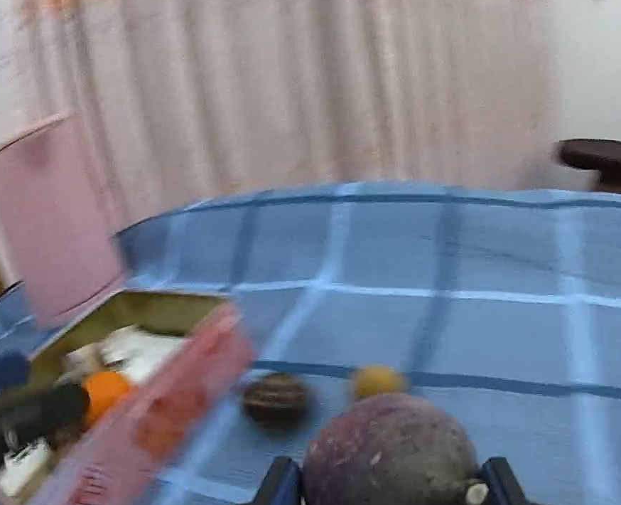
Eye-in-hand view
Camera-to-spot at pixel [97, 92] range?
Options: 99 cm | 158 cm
99 cm
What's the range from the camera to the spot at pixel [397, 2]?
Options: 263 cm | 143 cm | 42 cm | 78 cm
143 cm
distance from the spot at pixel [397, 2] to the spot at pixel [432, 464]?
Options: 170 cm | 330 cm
170 cm
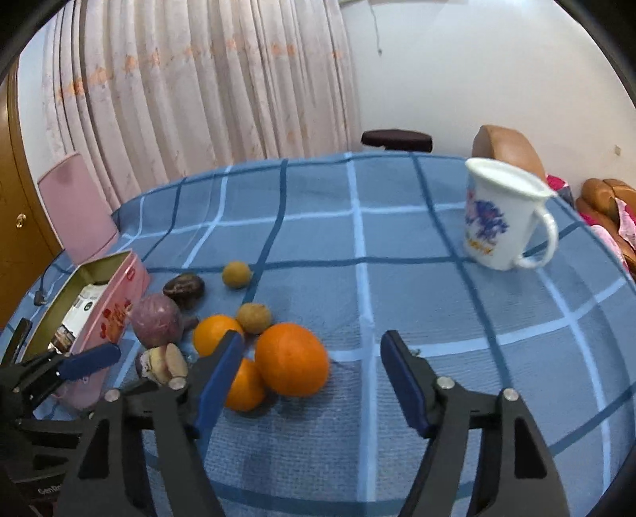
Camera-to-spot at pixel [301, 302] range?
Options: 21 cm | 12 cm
21 cm
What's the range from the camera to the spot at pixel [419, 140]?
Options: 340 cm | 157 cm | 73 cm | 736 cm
157 cm
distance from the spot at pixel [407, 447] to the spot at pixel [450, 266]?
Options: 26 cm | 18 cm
18 cm
